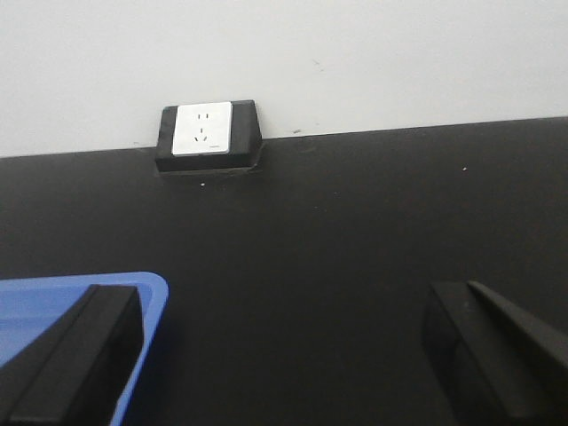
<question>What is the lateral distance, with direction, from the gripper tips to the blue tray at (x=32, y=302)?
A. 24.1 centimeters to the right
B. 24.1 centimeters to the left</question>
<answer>B. 24.1 centimeters to the left</answer>
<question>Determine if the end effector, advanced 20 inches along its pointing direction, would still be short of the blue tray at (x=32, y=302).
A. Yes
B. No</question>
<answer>B. No</answer>
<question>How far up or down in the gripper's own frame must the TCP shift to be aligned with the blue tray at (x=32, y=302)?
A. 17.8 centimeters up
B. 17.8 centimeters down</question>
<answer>B. 17.8 centimeters down</answer>
